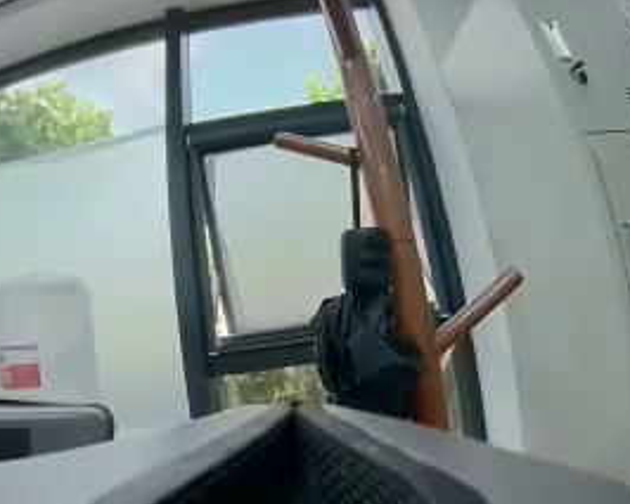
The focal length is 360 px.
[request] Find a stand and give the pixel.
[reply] (x=356, y=124)
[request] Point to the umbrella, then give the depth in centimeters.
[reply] (x=368, y=322), 25 cm
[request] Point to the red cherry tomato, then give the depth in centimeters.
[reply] Not in this picture
